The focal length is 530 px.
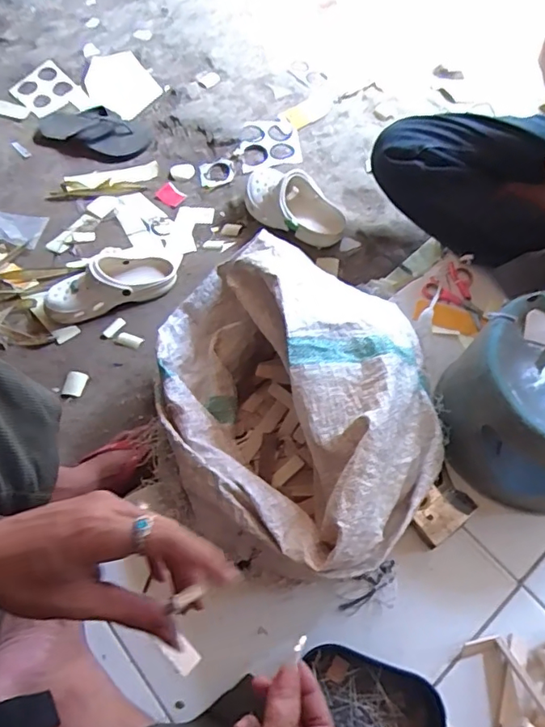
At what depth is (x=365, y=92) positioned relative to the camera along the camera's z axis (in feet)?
4.030

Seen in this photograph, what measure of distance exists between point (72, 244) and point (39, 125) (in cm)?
35.6

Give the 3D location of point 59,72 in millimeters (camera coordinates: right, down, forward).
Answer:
(-492, -671, 1222)

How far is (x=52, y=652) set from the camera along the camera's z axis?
1.776ft

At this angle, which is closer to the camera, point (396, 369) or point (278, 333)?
point (396, 369)

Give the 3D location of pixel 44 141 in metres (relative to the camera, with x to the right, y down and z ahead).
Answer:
(-0.515, -0.501, 1.194)

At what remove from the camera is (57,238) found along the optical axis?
106.2cm

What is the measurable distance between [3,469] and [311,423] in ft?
1.075

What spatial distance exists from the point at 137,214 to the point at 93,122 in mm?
235

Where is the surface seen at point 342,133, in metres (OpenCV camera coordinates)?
(0.158, -0.516, 1.192)

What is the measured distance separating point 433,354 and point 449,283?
0.143m

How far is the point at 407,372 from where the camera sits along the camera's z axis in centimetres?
60.6

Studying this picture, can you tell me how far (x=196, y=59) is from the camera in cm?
129.4

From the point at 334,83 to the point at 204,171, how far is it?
38.3cm

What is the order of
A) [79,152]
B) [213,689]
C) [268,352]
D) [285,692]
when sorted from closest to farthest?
[285,692] < [213,689] < [268,352] < [79,152]

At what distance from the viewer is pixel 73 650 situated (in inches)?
21.69

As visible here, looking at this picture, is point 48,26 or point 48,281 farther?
point 48,26

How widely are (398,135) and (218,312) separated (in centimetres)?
40.5

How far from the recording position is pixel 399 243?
1036mm

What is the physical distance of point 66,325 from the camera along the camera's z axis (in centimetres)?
95.6

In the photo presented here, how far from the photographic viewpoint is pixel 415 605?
623mm

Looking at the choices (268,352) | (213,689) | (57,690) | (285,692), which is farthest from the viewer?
(268,352)

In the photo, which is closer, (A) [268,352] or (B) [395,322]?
(B) [395,322]
